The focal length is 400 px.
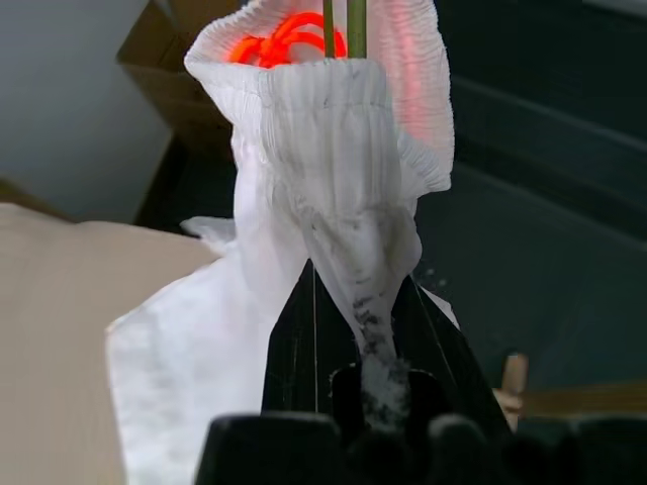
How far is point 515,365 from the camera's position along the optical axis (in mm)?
962

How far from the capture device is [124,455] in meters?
0.281

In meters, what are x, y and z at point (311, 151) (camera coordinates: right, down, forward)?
(-0.001, -0.015, 0.069)

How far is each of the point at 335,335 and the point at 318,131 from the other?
1.33 inches

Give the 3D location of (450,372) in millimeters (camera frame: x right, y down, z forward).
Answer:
(21, 21, 61)

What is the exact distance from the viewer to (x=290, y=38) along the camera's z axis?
12.1 centimetres

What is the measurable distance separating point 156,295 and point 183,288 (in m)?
0.024

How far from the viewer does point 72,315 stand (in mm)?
333

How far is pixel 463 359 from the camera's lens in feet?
0.209

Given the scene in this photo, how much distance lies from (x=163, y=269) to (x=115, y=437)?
0.132 m

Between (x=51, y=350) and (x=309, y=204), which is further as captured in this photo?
(x=51, y=350)

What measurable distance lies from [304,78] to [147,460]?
0.997 ft

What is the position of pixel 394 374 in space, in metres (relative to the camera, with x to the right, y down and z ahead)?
(0.012, 0.022, 0.063)

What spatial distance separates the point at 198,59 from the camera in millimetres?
113

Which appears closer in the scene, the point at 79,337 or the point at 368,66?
the point at 368,66

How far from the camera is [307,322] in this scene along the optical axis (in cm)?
6.5

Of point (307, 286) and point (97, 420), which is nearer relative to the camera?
point (307, 286)

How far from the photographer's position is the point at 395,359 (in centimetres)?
6.3

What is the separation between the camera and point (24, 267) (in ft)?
1.193

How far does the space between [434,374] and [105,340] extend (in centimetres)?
32.6
